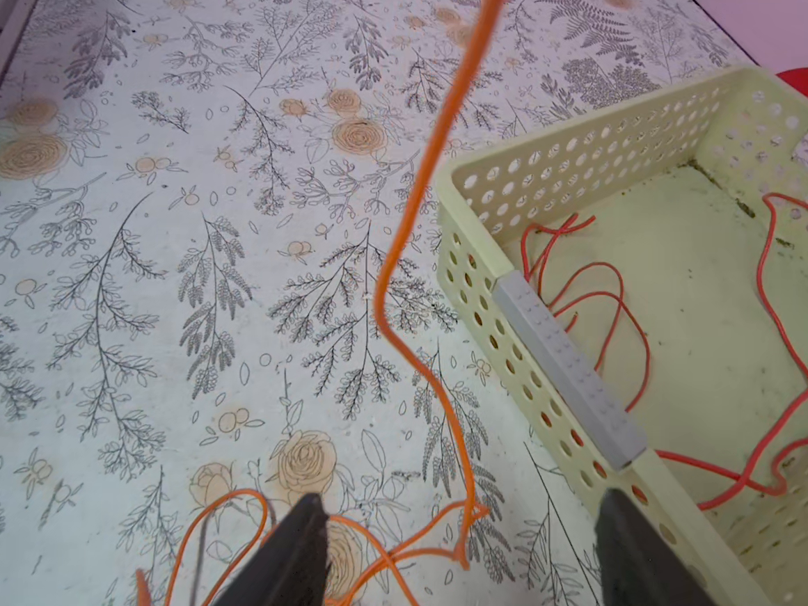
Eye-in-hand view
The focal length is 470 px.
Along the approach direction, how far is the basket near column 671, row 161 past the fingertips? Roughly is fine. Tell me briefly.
12 in from the fingertips.

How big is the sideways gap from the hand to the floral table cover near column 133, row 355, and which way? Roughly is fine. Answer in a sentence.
It's 6 in left.

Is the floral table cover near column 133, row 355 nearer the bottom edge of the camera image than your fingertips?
No.

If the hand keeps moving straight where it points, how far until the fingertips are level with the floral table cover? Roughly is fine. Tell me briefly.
5 in or so.

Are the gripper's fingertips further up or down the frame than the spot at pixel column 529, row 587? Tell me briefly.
The gripper's fingertips are further up in the frame.

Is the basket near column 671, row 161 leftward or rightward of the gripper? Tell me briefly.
Right.

